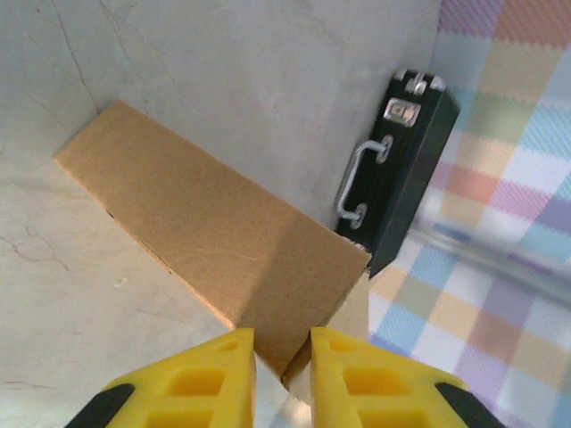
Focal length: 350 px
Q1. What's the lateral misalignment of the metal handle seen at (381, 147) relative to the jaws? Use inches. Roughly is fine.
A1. 5 in right to line up with the metal handle seen at (381, 147).

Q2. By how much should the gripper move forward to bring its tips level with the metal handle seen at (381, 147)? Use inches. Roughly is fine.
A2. 14 in.

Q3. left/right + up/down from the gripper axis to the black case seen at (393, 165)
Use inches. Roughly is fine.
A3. To line the gripper up with the black case seen at (393, 165) in its own frame, it should move 6 in right and 3 in down.

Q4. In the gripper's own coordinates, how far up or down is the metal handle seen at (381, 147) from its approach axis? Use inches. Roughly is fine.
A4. The gripper's vertical error to the metal handle seen at (381, 147), expressed in its own frame, is 2 in down.

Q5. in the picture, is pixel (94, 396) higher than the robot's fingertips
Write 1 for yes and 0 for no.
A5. 0.

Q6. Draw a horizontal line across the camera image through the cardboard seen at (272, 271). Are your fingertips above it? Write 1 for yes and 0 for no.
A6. 0.

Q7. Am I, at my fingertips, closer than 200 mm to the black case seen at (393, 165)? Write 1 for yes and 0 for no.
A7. 0

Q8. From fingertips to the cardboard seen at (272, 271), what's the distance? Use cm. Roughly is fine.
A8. I'd put it at 2 cm.

